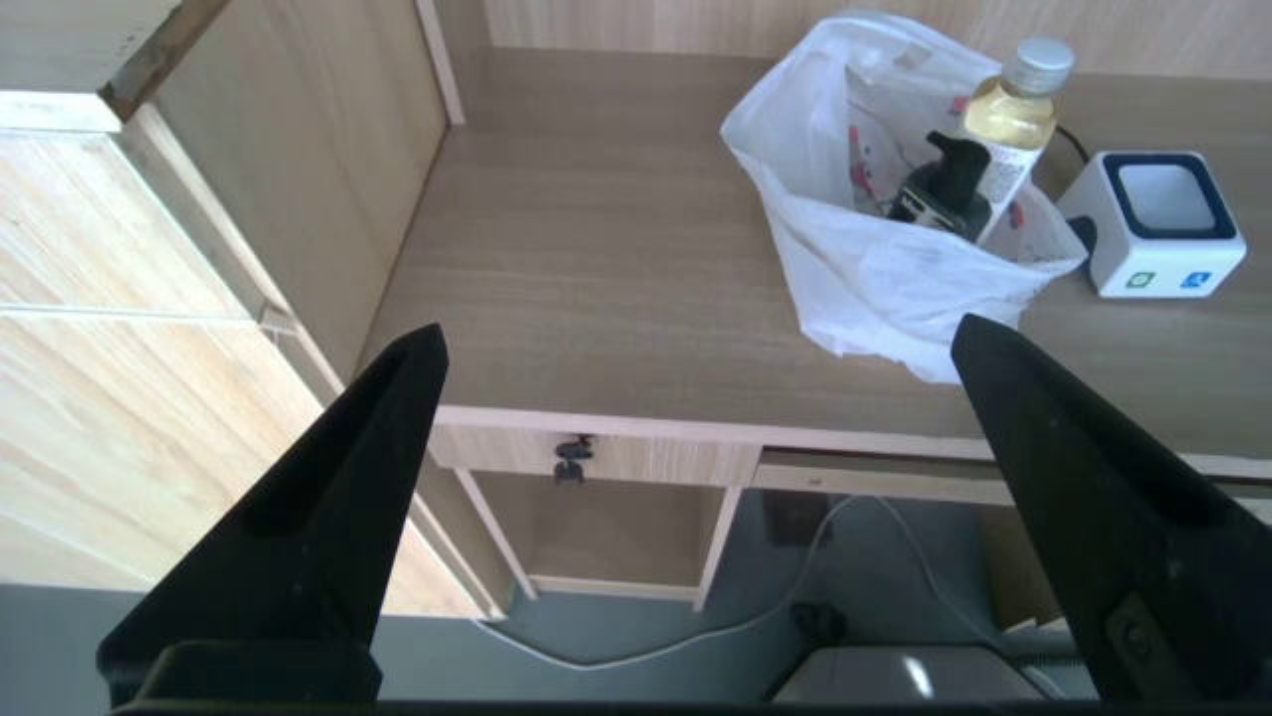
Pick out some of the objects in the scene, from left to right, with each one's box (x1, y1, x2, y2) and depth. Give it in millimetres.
1. wooden cabinet: [0, 0, 507, 617]; 326 mm
2. wooden cabinet: [457, 469, 741, 611]; 1016 mm
3. white plastic bag: [721, 12, 1087, 384]; 585 mm
4. black pump bottle: [888, 131, 992, 241]; 453 mm
5. clear bottle: [960, 38, 1073, 245]; 442 mm

